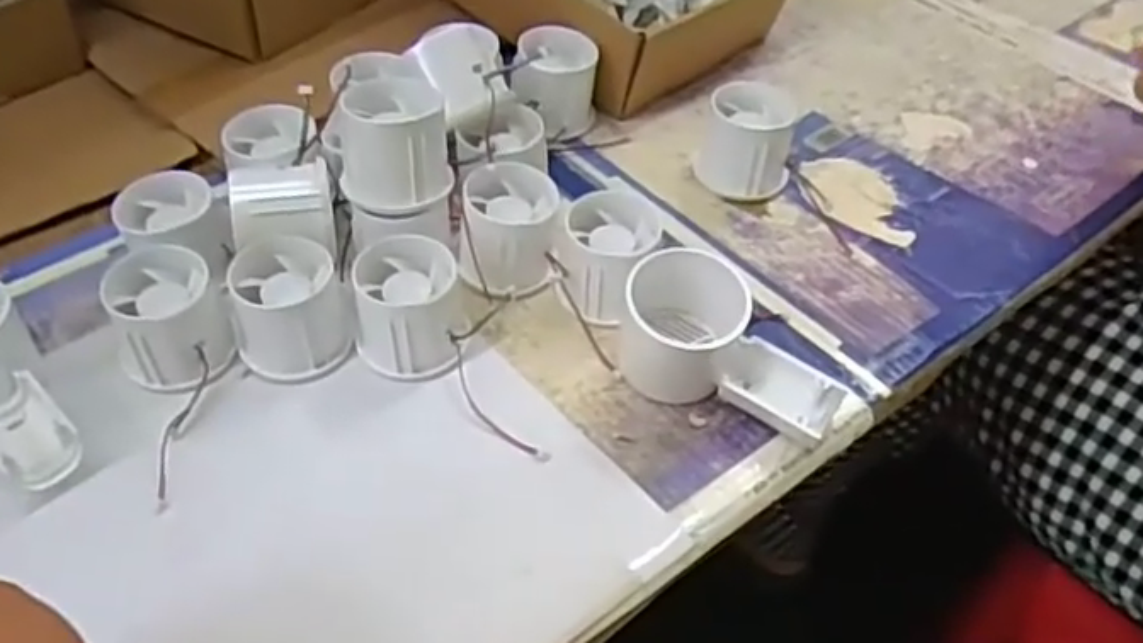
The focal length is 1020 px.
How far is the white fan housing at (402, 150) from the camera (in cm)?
52.5
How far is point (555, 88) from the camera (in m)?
0.618
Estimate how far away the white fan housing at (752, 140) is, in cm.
61.4
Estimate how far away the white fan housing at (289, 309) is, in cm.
51.6
